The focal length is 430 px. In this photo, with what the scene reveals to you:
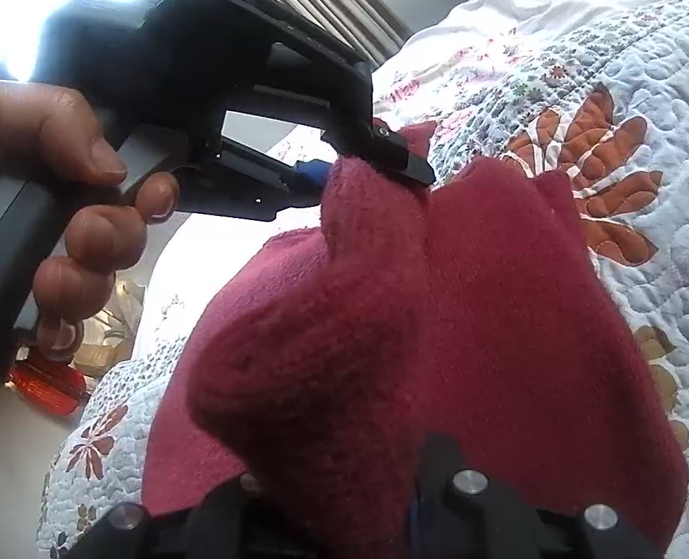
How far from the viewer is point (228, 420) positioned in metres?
0.066

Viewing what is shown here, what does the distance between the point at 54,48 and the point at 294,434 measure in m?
0.139

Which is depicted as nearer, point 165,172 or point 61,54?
point 61,54

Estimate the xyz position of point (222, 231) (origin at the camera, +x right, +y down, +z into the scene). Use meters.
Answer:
(-0.364, -0.144, 1.235)

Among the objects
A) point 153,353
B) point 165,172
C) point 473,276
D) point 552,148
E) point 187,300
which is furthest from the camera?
point 187,300

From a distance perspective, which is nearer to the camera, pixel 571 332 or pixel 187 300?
pixel 571 332

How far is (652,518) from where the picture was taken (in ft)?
0.338

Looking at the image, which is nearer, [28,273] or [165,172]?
[28,273]

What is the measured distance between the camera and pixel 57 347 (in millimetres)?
113

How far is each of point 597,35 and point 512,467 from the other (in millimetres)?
330

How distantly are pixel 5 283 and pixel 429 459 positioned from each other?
11.8 cm

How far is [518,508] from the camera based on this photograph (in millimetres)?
66

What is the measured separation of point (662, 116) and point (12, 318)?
343mm

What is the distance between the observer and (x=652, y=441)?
0.374 ft

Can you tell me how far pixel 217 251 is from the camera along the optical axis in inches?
46.69

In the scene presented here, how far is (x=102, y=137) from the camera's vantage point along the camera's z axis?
0.115 metres

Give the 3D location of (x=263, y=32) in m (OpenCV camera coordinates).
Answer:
(-0.027, -0.081, 0.121)

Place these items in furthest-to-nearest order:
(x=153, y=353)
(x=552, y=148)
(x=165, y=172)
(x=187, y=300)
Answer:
(x=187, y=300) → (x=153, y=353) → (x=552, y=148) → (x=165, y=172)

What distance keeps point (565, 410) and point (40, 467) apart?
2614mm

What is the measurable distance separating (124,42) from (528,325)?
0.593 ft

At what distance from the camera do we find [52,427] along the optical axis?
6.485 ft

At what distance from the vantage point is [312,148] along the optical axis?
41.21 inches

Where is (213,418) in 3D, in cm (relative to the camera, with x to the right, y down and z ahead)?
(-2.2, 2.3, 6.6)
